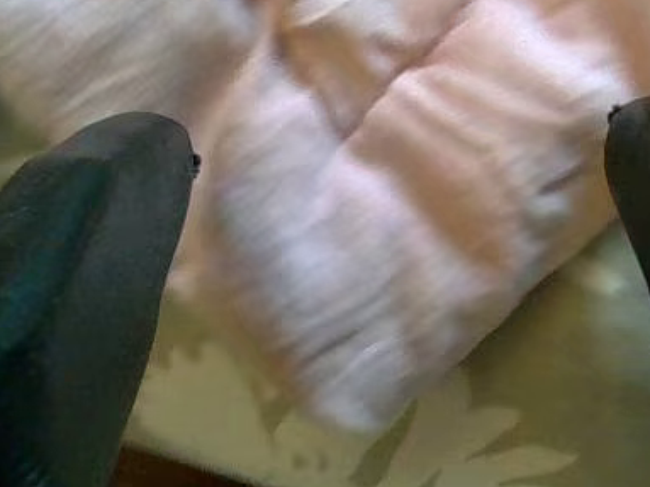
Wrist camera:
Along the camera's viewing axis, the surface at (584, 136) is 10.6 cm out.
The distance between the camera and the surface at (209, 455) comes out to 17.2 cm.
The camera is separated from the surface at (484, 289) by 11.3 cm.
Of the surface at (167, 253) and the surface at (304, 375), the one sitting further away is the surface at (304, 375).
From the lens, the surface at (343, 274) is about 11.3 cm away.
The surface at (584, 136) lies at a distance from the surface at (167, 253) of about 6.7 cm.
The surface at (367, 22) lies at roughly 11.2 cm from the camera.
